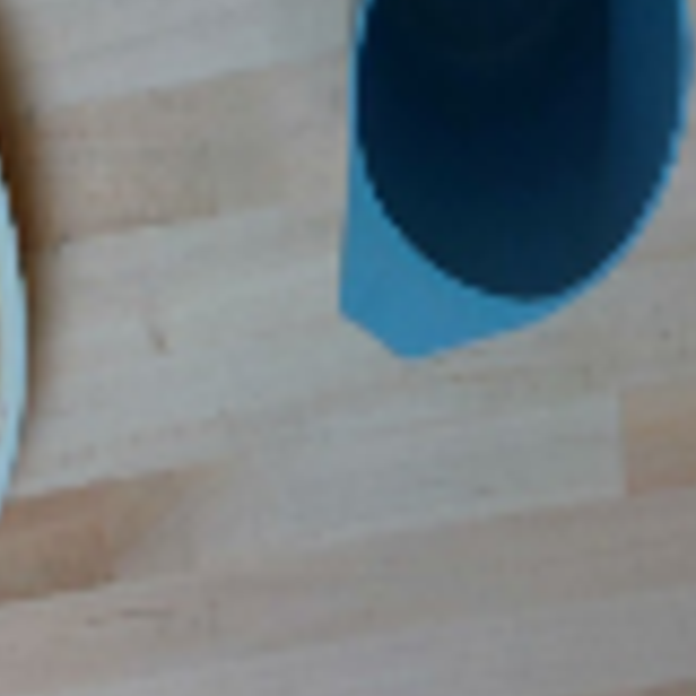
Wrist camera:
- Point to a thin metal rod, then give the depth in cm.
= not found
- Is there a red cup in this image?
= no
- Find a blue cup and give the pixel.
= x=517, y=73
